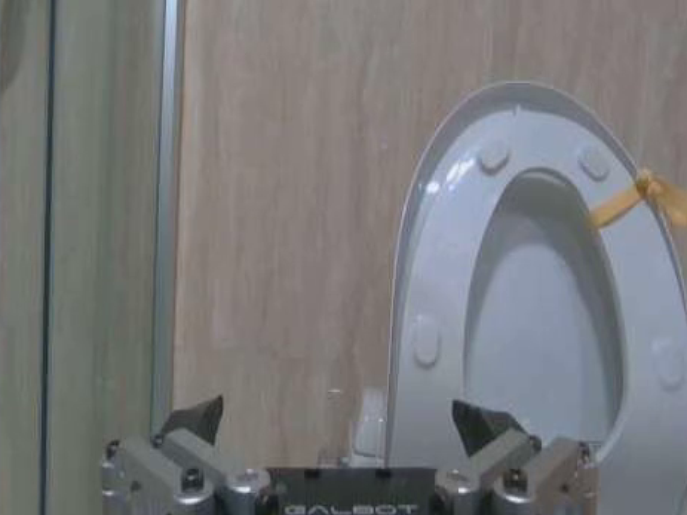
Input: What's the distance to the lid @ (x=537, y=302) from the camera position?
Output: 70.6 centimetres.
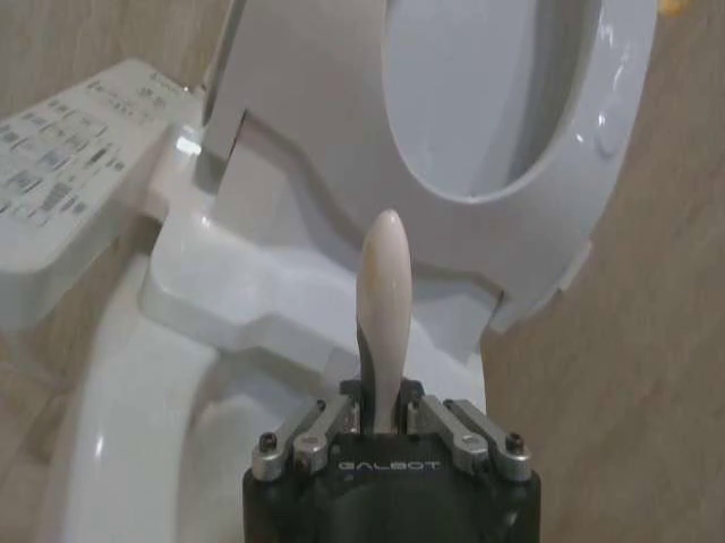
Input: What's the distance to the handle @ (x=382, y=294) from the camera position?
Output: 15.1 centimetres.
